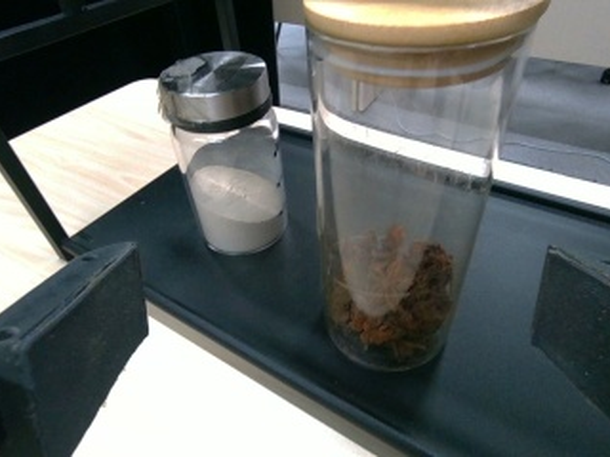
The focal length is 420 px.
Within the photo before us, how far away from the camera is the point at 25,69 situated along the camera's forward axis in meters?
0.883

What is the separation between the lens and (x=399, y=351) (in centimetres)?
19.0

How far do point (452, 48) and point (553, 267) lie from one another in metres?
0.054

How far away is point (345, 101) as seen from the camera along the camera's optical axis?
117mm

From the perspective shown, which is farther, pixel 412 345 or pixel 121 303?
pixel 412 345

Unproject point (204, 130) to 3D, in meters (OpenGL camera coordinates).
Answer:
(-0.049, 0.048, -0.203)

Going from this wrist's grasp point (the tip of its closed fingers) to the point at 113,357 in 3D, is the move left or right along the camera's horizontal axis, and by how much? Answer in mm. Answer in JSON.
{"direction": "left", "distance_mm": 43}

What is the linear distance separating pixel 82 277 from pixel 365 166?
0.279 ft

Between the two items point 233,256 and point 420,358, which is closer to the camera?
point 420,358

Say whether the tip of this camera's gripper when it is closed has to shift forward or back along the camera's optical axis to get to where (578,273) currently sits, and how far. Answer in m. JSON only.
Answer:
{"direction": "back", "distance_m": 0.034}

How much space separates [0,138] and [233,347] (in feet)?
0.552

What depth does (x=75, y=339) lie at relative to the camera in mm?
66

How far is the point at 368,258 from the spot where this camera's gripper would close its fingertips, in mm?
47

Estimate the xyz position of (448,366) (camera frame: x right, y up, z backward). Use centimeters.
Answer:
(6.9, -6.7, -20.0)

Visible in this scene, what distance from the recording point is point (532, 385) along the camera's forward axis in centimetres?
19.1

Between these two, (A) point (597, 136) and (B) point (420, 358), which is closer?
(B) point (420, 358)

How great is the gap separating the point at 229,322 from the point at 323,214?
0.321 ft

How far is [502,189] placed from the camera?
11.40 inches

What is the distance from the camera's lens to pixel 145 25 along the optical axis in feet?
3.767

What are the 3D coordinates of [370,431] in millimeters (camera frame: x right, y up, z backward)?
(28, -87, -177)

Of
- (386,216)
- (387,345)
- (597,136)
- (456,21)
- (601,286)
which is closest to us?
(601,286)

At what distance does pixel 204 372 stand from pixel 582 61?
146.4 cm

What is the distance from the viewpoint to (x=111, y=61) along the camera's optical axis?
1.073 m

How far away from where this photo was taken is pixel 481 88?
0.108 meters

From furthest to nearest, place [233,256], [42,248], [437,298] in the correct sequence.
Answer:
[42,248]
[233,256]
[437,298]

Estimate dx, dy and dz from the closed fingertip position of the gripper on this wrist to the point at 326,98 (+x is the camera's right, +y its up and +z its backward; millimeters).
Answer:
(-1, 45, -9)

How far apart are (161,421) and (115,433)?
0.021 metres
